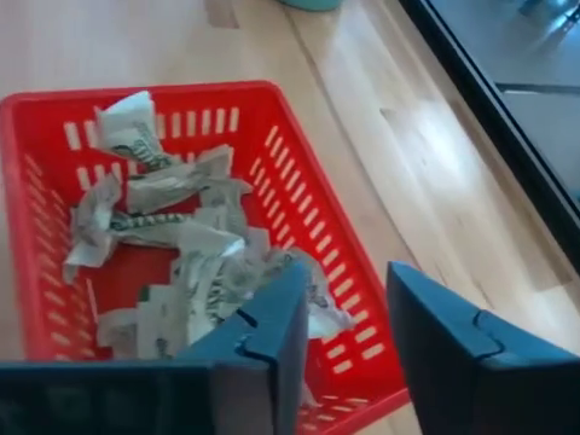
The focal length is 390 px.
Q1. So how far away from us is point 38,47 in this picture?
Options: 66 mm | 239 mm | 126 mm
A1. 239 mm

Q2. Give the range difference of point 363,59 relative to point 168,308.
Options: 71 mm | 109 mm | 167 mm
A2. 167 mm

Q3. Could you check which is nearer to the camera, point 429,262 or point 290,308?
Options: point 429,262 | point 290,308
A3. point 290,308

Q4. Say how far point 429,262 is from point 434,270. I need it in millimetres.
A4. 5 mm.

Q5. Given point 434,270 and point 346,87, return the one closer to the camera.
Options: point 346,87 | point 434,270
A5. point 434,270

